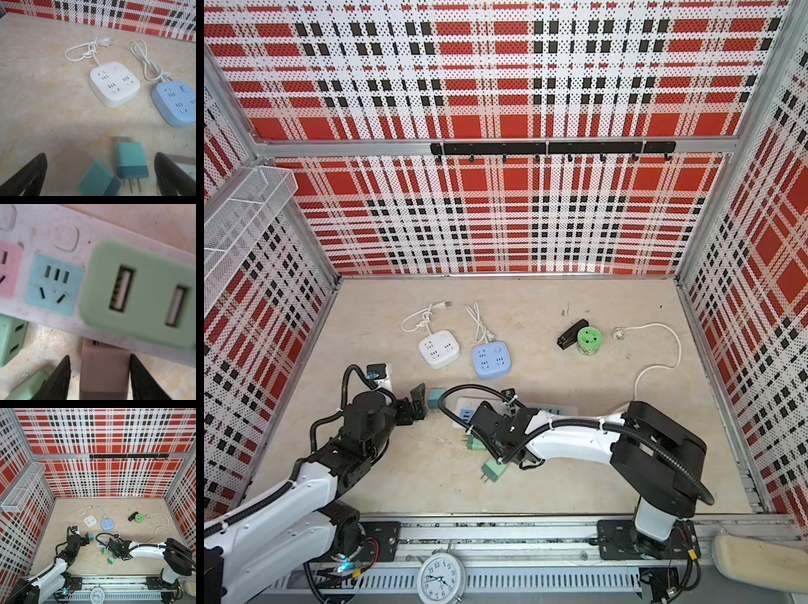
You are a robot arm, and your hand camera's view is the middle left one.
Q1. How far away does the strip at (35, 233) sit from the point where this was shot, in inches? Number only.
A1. 2.8

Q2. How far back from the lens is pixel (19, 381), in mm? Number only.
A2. 113

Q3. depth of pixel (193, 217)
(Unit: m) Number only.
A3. 0.104

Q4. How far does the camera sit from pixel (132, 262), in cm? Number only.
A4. 3.1

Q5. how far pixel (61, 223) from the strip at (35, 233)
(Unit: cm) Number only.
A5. 1.9

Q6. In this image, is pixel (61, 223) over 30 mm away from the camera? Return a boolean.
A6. True

